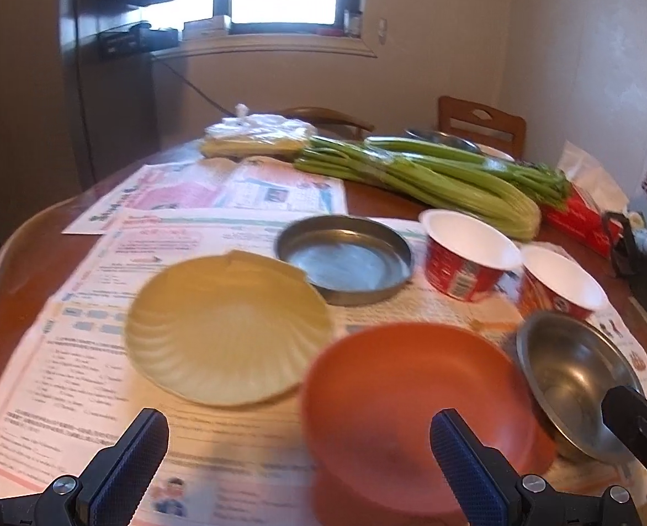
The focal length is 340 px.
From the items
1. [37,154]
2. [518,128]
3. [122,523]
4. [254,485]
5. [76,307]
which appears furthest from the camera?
[518,128]

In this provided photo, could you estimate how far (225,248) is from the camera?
1.135 feet

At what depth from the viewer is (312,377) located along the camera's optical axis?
0.19 metres

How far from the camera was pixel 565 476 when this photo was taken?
0.16 m

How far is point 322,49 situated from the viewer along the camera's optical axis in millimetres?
1214

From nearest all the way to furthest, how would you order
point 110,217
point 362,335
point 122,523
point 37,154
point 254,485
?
point 122,523 → point 254,485 → point 362,335 → point 110,217 → point 37,154

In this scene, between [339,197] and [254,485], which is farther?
[339,197]

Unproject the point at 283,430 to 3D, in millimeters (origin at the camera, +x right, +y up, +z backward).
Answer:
(-23, -99, -185)

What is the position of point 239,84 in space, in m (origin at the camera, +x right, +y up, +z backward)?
(-0.330, 0.759, -1.259)

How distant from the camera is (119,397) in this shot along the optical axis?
18.7 cm

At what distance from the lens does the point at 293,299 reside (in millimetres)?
259

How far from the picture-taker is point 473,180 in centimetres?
45.8

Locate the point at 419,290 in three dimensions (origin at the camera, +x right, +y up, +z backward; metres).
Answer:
(0.090, -0.024, -0.310)

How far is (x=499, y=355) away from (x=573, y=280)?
0.18m

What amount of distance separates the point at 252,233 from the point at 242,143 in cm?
27.5

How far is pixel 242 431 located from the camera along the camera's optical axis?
7.09 inches

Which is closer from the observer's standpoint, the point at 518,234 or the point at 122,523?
the point at 122,523

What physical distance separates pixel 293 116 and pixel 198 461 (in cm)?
136.1

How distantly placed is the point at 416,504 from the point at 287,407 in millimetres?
100

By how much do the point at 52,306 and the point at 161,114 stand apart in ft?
4.26

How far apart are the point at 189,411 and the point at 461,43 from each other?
65.03 inches

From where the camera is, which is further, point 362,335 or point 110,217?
point 110,217

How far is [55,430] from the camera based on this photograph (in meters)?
0.15
